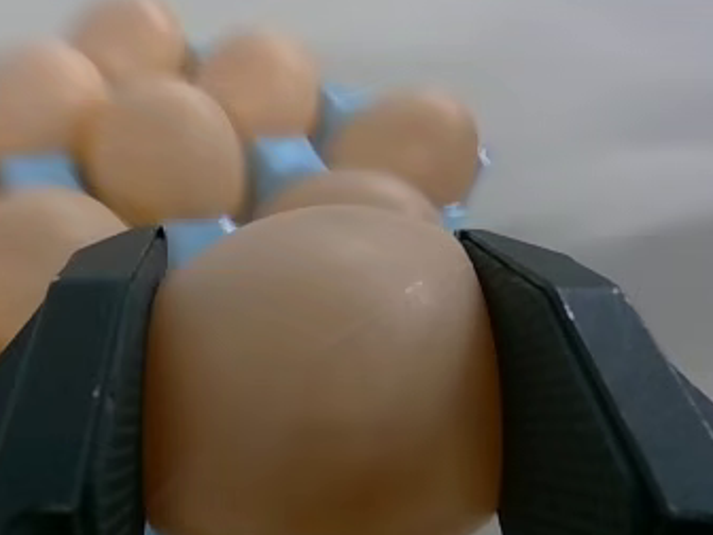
The estimated depth of the egg seen at column 321, row 400 from the camera is 3 inches.
Along the camera's viewing axis, point column 281, row 340 is 3 inches out.
In this photo, of point column 155, row 181 and point column 240, row 512, the one closer to the camera is point column 240, row 512.
The camera sees point column 122, row 143 at a depth of 7 inches.
The distance between the lens and point column 149, row 510 is 3 inches.
